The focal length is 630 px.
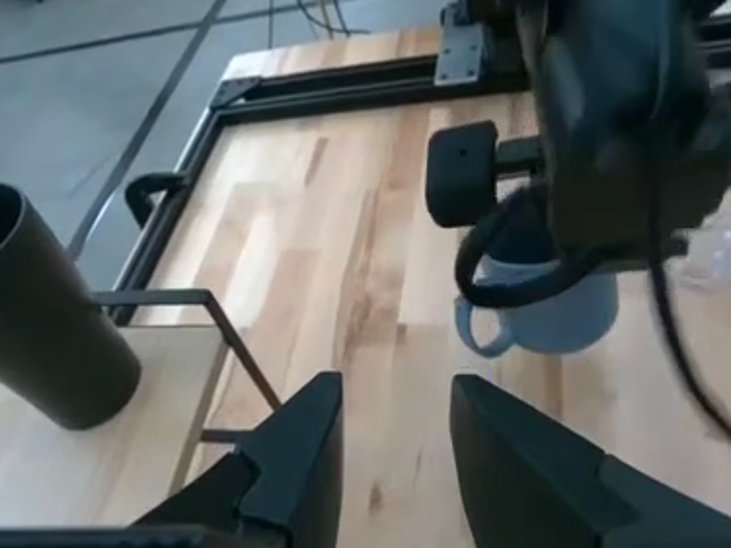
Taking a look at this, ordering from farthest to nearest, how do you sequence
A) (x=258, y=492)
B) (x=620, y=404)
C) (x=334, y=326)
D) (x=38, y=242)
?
(x=334, y=326) > (x=620, y=404) > (x=38, y=242) > (x=258, y=492)

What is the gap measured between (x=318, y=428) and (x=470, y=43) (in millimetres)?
749

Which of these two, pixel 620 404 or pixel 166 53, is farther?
pixel 166 53

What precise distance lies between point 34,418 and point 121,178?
2137 mm

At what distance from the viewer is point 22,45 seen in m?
3.437

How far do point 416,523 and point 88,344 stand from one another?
0.801ft

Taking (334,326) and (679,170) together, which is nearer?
(679,170)

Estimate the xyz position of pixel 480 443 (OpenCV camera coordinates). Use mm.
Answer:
(16, 24, 88)

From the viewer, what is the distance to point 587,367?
0.474m

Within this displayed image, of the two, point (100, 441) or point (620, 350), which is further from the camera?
point (620, 350)

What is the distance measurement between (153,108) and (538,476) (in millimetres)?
2789

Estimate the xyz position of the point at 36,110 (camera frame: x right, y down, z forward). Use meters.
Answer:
(-1.535, -0.762, 2.879)

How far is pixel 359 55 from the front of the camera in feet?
2.789

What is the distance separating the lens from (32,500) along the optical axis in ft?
1.076

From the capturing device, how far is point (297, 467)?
70 mm

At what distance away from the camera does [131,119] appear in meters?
2.604

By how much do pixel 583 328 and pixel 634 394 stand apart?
0.301ft

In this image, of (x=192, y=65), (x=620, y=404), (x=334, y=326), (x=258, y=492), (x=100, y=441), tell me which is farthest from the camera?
(x=192, y=65)

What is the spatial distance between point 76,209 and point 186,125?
537 millimetres

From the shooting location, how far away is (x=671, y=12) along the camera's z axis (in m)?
0.186

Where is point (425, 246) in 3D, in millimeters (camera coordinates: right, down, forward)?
(55, -25, 594)

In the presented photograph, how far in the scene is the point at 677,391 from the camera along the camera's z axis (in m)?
0.445

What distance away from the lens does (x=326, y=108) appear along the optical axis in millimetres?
780
